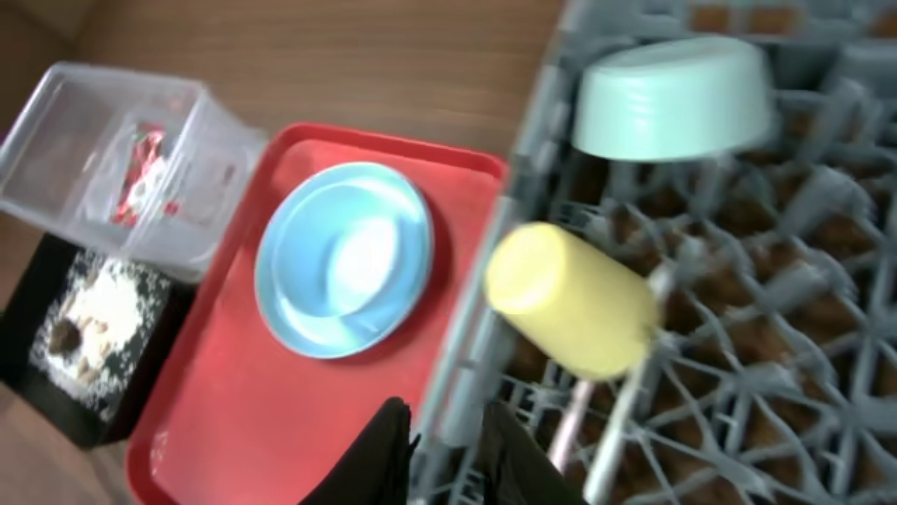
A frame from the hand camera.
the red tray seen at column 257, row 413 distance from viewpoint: 41.9cm
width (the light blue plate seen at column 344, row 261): 18.6cm
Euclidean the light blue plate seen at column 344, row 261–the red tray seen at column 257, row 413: 16.1cm
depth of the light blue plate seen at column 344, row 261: 42.9cm
